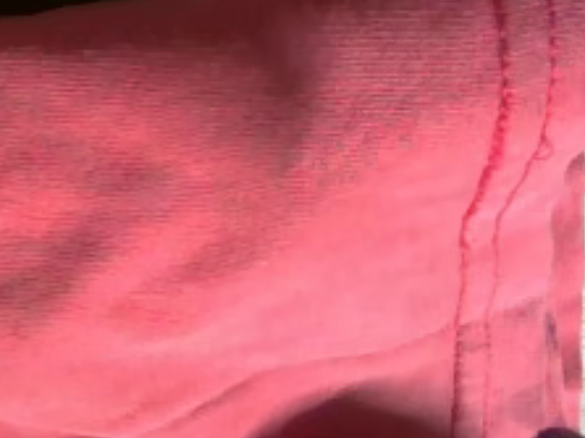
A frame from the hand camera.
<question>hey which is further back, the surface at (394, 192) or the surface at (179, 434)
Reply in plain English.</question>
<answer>The surface at (179, 434), I'd say.</answer>
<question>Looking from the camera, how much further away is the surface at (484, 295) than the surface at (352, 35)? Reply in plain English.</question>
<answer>Roughly 4.4 cm.</answer>
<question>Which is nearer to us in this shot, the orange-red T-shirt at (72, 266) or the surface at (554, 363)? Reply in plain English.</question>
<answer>That would be the orange-red T-shirt at (72, 266).</answer>
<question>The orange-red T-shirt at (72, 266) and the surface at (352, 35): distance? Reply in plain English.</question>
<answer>Close to 5.7 cm.</answer>
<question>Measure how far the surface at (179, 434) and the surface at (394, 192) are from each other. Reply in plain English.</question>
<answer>approx 8.2 cm</answer>
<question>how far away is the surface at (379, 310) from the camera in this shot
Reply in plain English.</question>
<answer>15.7 cm from the camera.</answer>
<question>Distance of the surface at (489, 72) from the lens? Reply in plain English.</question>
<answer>That's 12.2 cm.</answer>
